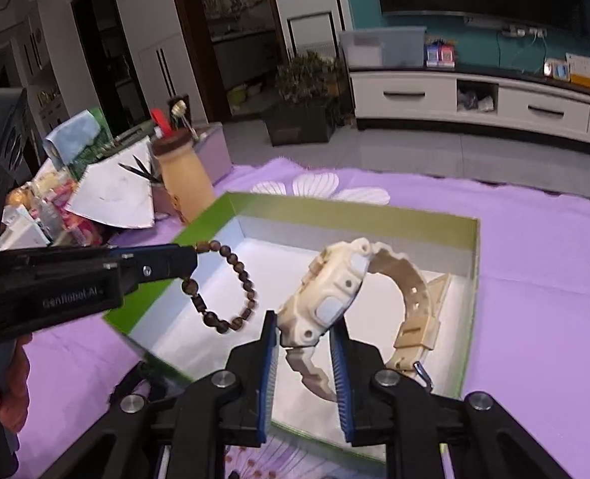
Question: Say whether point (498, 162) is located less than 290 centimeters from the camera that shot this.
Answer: Yes

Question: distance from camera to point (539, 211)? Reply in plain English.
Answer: Somewhere near 31.9 centimeters.

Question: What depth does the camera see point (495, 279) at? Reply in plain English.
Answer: Around 26.2 centimeters.

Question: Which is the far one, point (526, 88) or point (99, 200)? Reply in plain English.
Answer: point (526, 88)

